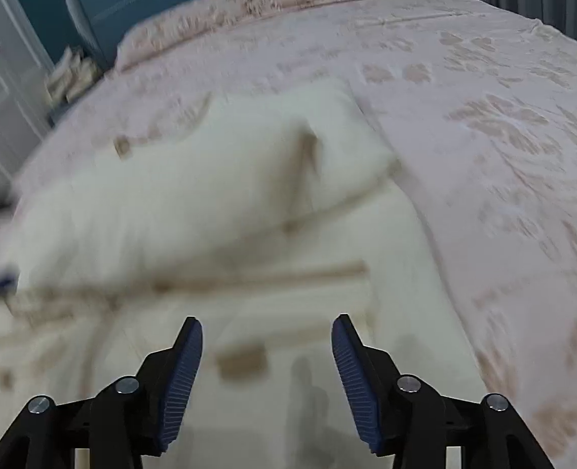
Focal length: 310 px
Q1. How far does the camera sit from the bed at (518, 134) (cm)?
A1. 27.1 centimeters.

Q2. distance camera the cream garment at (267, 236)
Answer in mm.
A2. 225 millimeters.

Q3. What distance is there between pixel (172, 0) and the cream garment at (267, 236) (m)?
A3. 1.630 meters.

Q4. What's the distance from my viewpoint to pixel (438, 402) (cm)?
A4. 6.7 centimeters.

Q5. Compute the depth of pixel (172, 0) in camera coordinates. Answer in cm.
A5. 118.5 centimeters.

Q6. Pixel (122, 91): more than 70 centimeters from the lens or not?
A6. Yes.

